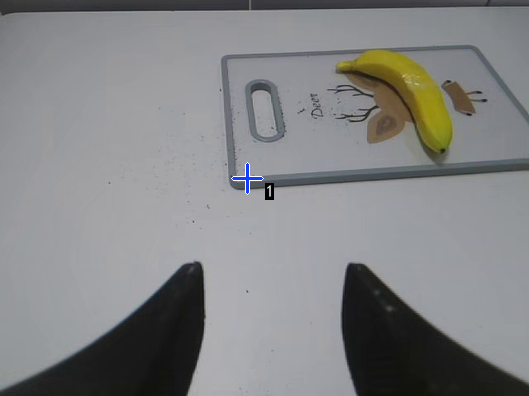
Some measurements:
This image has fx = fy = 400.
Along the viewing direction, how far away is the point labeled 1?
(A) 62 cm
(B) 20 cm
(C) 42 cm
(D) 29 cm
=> C
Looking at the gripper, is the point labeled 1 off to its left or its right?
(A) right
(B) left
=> B
